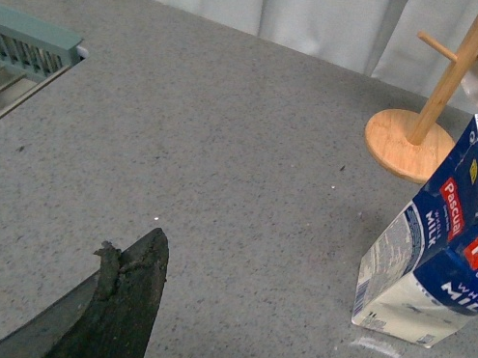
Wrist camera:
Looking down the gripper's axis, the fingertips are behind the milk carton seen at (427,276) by 10.5 cm.
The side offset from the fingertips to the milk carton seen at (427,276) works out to 7.9 cm right.
